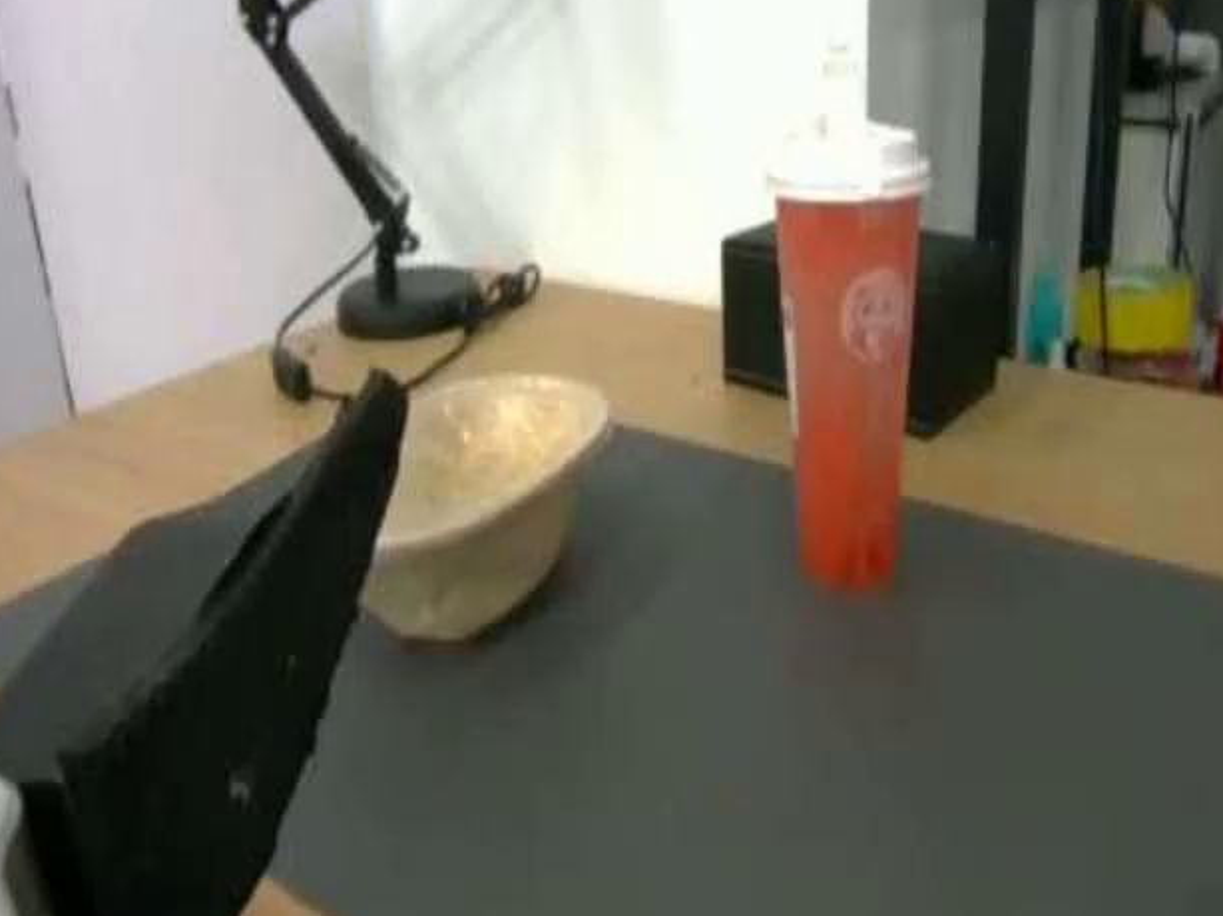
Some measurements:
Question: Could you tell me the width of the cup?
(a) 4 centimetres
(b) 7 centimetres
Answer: b

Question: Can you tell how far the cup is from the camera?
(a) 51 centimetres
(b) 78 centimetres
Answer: a

